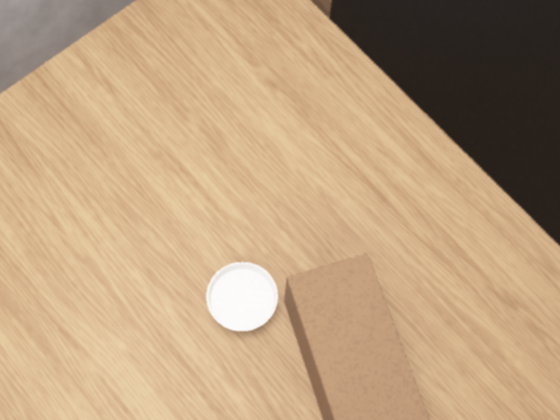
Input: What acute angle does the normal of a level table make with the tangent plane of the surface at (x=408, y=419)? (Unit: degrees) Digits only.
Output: 90
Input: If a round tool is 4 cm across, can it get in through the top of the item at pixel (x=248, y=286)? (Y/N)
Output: Y
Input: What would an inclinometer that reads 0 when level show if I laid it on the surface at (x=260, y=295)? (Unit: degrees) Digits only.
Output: 0
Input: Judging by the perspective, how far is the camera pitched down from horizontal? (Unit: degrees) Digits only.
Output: 69
